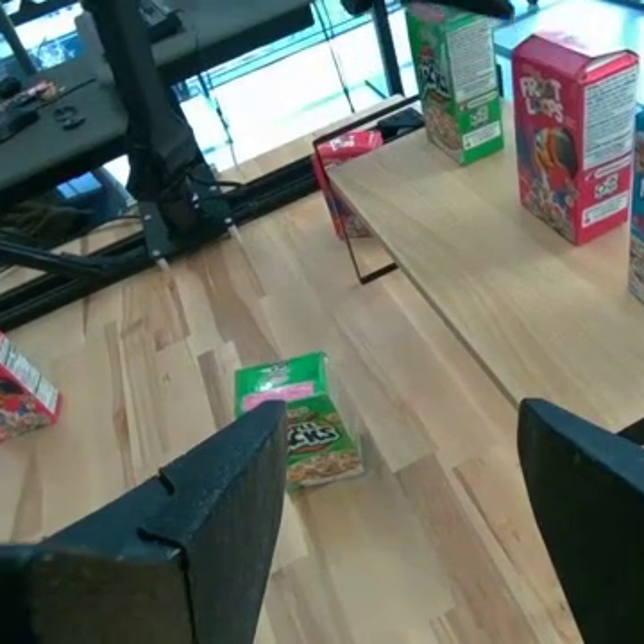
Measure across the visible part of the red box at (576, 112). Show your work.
Actual span ≈ 12.7 cm
Opposite edges: (576, 40), (576, 242)
Span in the image = 242 − 40 = 202 px
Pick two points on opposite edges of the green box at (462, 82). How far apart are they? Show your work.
Actual span ≈ 6.8 cm
Opposite edges: (420, 85), (497, 80)
Span in the image = √((497 − 420)² + (85 − 80)²) = 77 px
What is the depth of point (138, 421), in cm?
60.7
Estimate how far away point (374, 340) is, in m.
0.601
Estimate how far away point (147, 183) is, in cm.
74.4
